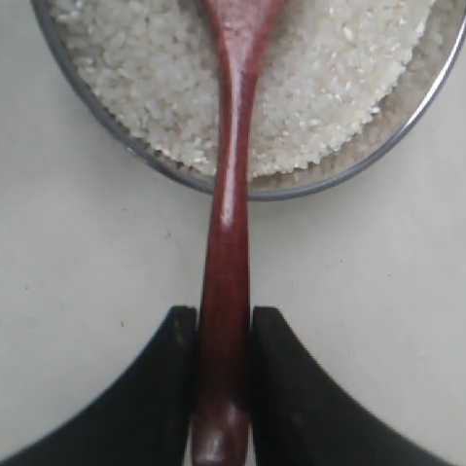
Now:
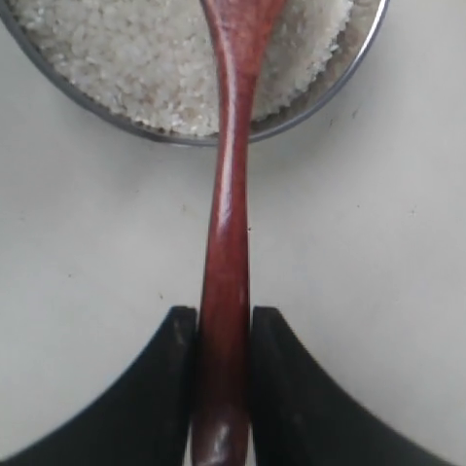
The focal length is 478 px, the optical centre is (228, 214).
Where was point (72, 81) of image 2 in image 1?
[95, 91]
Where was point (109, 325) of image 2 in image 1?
[59, 349]
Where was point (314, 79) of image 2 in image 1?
[349, 139]
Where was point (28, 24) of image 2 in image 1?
[60, 16]
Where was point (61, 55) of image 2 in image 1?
[90, 60]
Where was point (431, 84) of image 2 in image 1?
[437, 154]
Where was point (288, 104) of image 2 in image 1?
[317, 161]
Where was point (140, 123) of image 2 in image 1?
[159, 152]
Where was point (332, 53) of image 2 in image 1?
[372, 115]
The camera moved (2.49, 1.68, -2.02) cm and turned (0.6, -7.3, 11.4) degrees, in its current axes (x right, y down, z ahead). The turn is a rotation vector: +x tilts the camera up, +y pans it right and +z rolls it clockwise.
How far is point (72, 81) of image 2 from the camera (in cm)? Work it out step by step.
Match in image 1: (95, 91)
Lens distortion: small
Without the rotation = (95, 91) rotated by (-0.6, 7.3, -11.4) degrees = (138, 122)
Disparity in x = 138 - 72 = 66 px
Pixels from centre = 138 - 228 = -90 px
Depth = (focal length · move right - pixels from centre · move ahead) / disparity = (478 · 2.49 - (-90) · (-2.02)) / 66 = (1190.22 - 181.8) / 66 = 1008.42 / 66 = 15.3 cm
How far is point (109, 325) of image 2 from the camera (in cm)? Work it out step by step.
Match in image 1: (59, 349)
Lens distortion: small
Without the rotation = (59, 349) rotated by (-0.6, 7.3, -11.4) degrees = (153, 374)
Disparity in y = 374 - 325 = 49 px
Pixels from centre = 374 - 214 = 160 px
Depth = (focal length · move down - pixels from centre · move ahead) / disparity = (478 · 1.68 - 160 · (-2.02)) / 49 = (803.04 - (-323.2)) / 49 = 1126.24 / 49 = 23.0 cm
